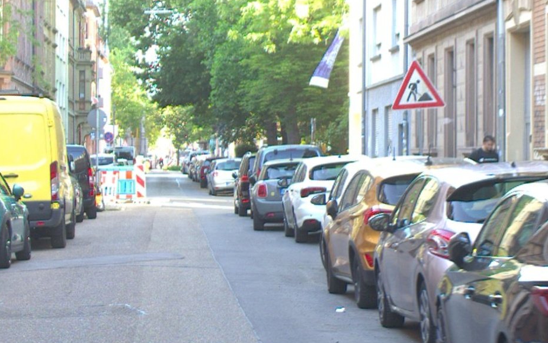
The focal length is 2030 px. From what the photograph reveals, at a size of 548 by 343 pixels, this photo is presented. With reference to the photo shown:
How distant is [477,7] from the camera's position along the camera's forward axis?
129 ft

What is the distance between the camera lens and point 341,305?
21624 mm

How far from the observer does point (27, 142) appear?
32511 mm

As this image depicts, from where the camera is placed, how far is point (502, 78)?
36406mm

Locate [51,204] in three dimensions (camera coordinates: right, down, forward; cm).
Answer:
(-357, 53, 3246)

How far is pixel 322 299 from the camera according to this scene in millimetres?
22321

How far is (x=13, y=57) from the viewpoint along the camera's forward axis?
7912cm

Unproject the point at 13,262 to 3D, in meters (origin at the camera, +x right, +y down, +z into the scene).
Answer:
(-3.26, 1.14, 25.36)

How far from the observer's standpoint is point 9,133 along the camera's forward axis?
32.5m

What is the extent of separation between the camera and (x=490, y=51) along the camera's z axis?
126 ft

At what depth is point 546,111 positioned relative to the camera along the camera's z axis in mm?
33761
